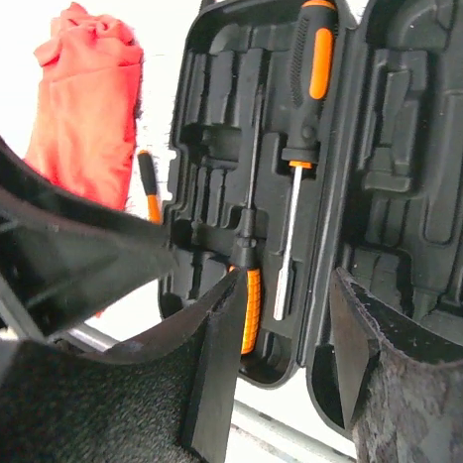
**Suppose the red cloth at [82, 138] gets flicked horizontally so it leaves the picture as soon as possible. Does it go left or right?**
left

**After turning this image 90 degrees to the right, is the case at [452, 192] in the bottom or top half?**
bottom

